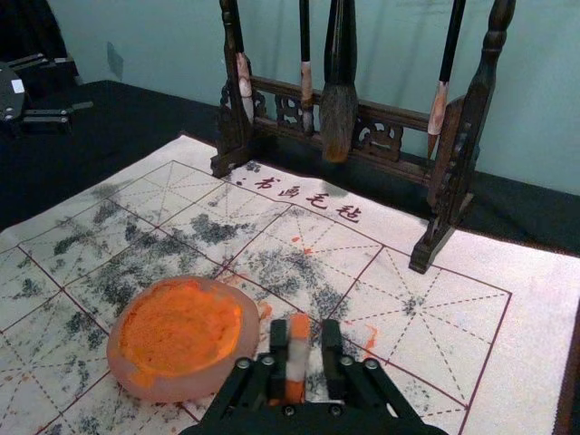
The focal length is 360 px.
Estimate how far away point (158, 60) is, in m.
0.641
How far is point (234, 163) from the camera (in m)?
0.432
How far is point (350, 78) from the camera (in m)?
0.274
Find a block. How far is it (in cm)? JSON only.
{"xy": [297, 351], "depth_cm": 14.6}
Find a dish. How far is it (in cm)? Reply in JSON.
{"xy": [164, 392], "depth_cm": 20.4}
